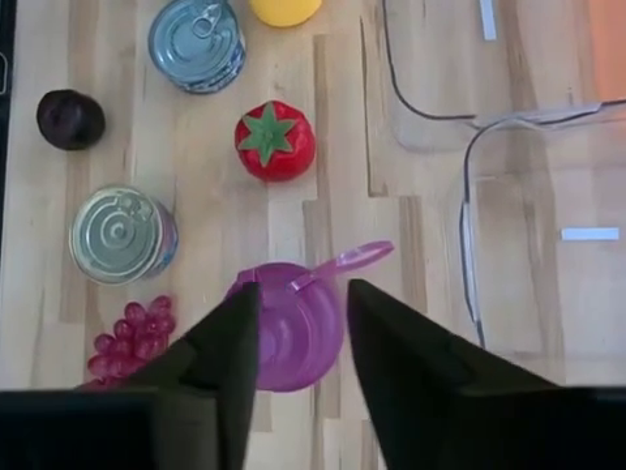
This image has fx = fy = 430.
How much does the wrist need to advance for the fingertips to be even with the tin can located at 124,233, in m?
0.239 meters.
Tell me how to nudge the arm so it's aiming right at the tomato. Give it in m.
Left 0.011 meters, up 0.010 meters.
Determine if the tin can located at 124,233 is positioned left of the end effector. (yes/no)
Yes.
How far forward until the jaws are level with the tomato, in m?
0.232 meters.
